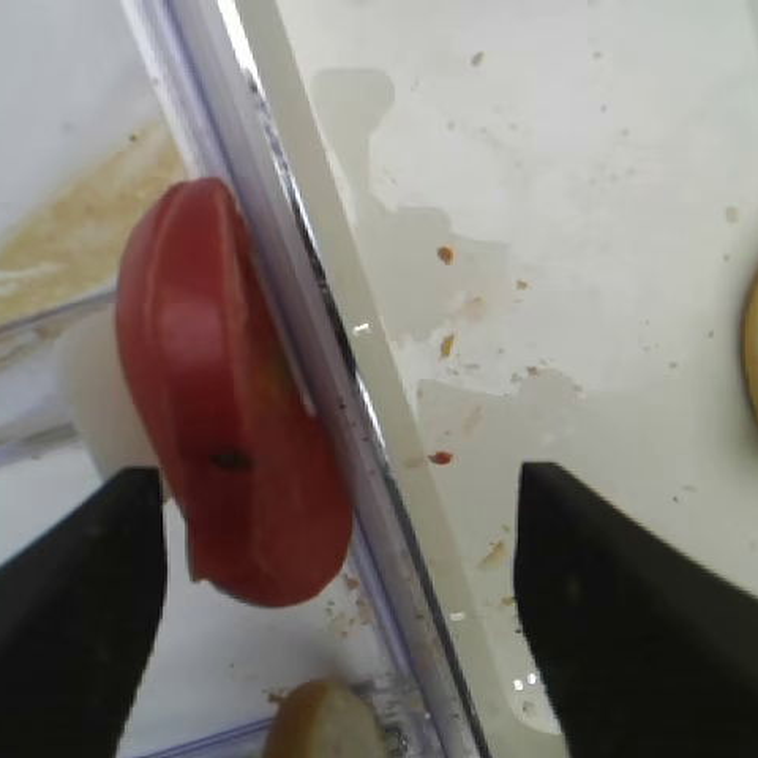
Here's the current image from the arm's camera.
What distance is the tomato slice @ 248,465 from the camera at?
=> Approximately 13.8 cm.
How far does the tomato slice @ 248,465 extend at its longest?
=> Around 8.1 cm long.
